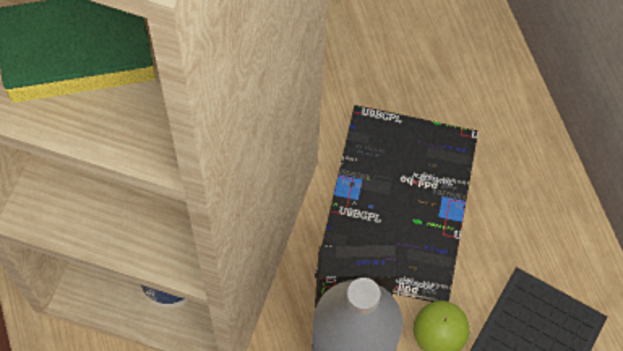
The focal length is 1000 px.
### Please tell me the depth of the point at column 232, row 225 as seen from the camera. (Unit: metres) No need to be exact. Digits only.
0.89

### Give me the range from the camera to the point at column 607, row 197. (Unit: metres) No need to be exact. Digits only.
1.42

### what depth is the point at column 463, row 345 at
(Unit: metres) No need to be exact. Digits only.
1.17

